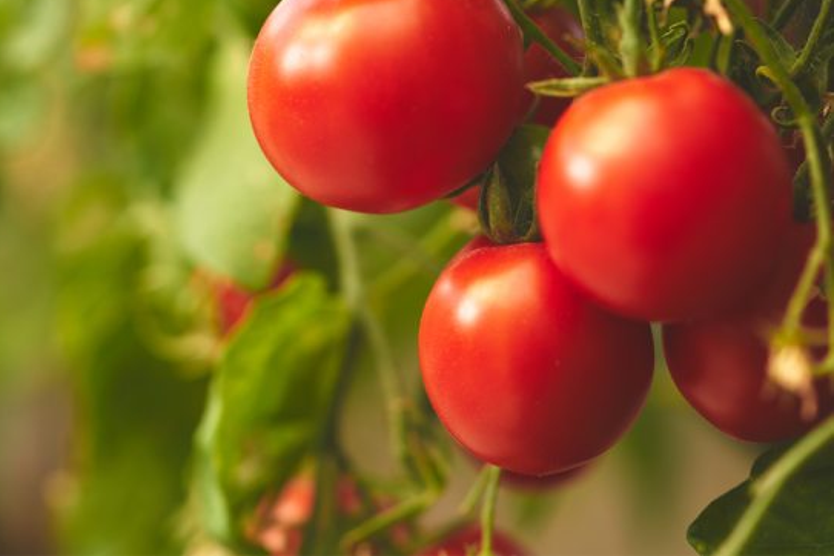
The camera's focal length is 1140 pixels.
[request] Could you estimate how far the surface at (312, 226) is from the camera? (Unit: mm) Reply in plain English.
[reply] Roughly 490 millimeters.
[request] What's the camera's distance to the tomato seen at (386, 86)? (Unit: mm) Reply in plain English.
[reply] I'd say 243 millimeters.
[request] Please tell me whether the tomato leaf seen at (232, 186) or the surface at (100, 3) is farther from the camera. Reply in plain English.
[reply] Looks like the surface at (100, 3).
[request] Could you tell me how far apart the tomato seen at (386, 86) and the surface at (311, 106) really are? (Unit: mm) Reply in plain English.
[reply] I get 17 millimeters.
